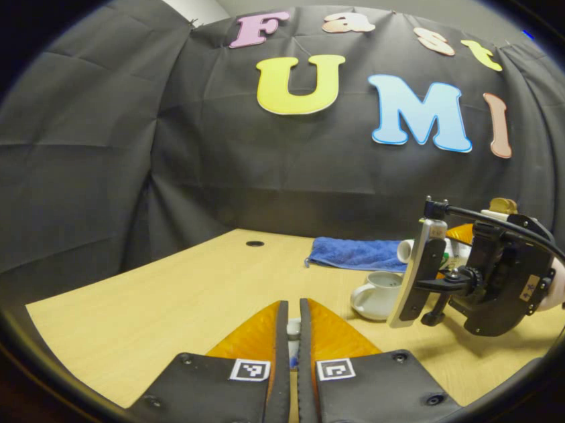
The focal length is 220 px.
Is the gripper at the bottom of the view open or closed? Nearly closed
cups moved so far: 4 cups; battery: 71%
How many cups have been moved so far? 4 cups
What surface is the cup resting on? It is resting on a light wooden table.
Please tell me the depth of the spot seen at <377, 294> as seen from the camera. Report lengths in mm. Answer in JSON. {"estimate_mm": 286}
What's the length of the vector from the spot at <267, 284> to the blue cloth seen at <356, 254> in mm? Answer in JSON. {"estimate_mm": 262}
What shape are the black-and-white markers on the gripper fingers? Square
Which is further off, the spot at <159, 222> or the spot at <255, 84>? Answer in JSON. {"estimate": "spot at <159, 222>"}
The blue cloth seen at <356, 254> vs the worktop seen at <155, 298>, which is nearer the lens? Answer in JSON. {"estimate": "worktop"}
